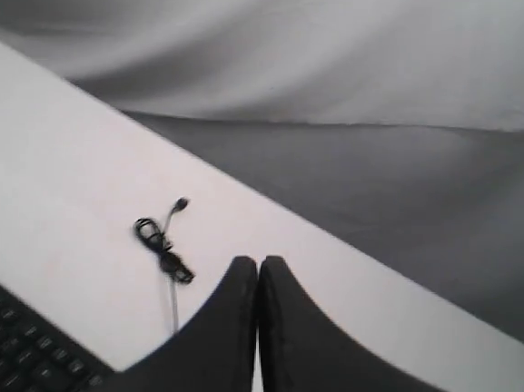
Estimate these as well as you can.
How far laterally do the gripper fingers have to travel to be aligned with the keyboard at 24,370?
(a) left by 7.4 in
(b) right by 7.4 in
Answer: a
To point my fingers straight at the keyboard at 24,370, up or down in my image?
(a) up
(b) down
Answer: b
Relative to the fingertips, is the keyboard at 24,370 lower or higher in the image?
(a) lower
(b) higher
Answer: a
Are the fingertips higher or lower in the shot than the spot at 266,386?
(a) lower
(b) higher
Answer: b
